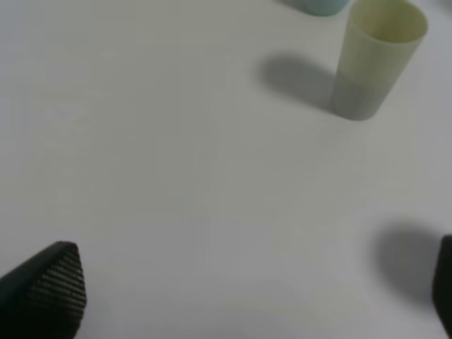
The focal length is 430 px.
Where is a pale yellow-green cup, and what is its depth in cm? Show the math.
Location: (375, 60)
Edges: (341, 51), (406, 66)
Size in pixels = √((406 - 341)² + (66 - 51)²) = 67 px
Physical size ≈ 5.2 cm
Distance from the camera = focal length · physical size / size in pixels = 430 · 5.2 / 67 = 33.4 cm
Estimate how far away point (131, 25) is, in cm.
49.2
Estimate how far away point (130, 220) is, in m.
0.32
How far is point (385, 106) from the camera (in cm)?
41.7
